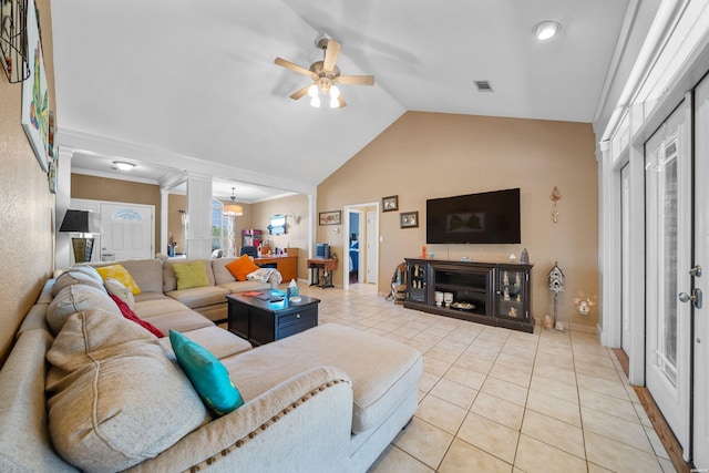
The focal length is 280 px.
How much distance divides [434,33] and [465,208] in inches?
93.2

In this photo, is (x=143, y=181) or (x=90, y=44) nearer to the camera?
(x=90, y=44)

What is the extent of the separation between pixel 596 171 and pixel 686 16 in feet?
7.88

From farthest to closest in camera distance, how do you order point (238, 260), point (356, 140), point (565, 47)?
point (356, 140), point (238, 260), point (565, 47)

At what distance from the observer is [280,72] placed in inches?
134

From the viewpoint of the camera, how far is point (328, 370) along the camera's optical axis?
1.05m

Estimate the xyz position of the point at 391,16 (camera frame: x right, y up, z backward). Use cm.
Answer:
(32, 187, -234)

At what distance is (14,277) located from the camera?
1.10 metres

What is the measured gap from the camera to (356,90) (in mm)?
3973

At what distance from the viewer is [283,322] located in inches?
101

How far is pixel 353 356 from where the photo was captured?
151 cm

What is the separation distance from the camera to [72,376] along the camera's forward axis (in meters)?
0.74

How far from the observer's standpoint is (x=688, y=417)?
138cm

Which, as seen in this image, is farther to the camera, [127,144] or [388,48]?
[127,144]

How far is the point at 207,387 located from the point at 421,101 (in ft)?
14.3

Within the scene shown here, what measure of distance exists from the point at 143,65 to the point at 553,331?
214 inches

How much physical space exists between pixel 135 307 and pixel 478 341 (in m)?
3.53

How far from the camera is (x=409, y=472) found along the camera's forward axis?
1361mm

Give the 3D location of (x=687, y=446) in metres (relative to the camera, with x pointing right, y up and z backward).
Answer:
(1.66, -1.05, -1.38)

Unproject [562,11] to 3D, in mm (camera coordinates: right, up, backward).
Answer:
(1354, 1465, -1796)

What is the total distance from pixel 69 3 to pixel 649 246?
4827 mm

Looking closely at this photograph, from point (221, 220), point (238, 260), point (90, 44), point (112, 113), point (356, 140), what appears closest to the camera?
point (90, 44)

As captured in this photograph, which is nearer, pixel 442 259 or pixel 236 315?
pixel 236 315
